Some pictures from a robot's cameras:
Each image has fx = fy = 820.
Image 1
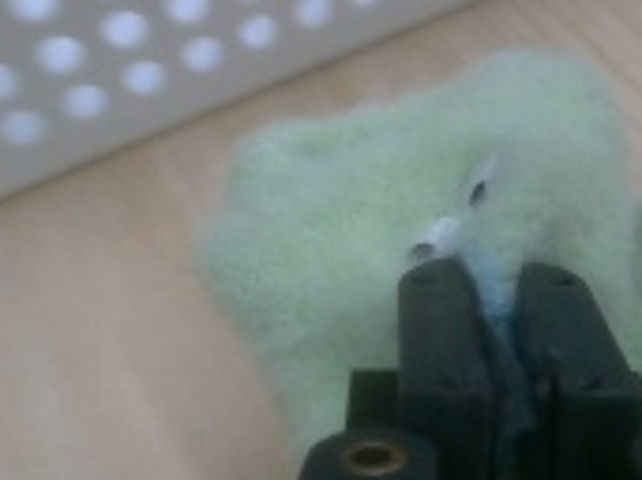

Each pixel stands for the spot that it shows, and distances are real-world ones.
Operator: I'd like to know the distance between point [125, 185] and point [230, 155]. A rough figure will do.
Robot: ~3 cm
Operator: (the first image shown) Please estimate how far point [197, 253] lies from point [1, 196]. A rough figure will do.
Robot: ~5 cm
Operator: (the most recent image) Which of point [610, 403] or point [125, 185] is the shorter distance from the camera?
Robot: Point [610, 403] is the nearer one.
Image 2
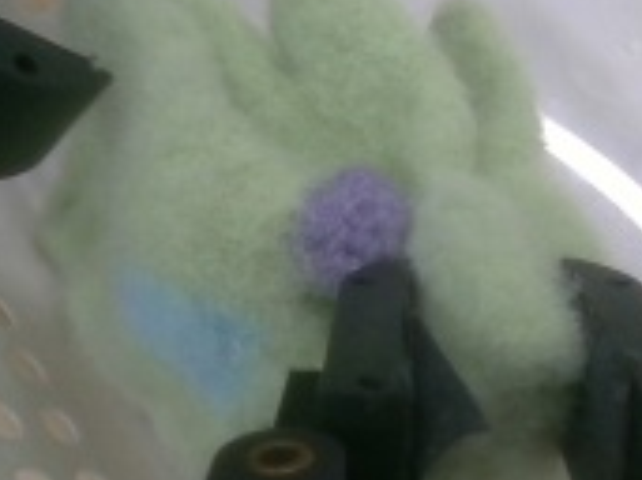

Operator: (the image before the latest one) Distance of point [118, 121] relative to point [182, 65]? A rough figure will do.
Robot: Straight line: 2 cm.
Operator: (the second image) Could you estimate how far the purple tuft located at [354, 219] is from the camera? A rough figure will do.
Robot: About 9 cm.
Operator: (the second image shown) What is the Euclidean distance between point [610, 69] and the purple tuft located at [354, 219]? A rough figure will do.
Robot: About 10 cm.
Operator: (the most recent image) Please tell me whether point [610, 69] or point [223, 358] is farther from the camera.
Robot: That's point [610, 69].
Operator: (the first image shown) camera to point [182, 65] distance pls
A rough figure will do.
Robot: That's 20 cm.
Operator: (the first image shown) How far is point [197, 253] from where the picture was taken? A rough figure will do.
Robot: Looks like 20 cm.
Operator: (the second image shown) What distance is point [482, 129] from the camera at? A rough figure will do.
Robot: Point [482, 129] sits about 12 cm away.
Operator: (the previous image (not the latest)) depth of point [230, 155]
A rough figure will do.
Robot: Around 21 cm.
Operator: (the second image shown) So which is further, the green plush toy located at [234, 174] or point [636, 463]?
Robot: the green plush toy located at [234, 174]
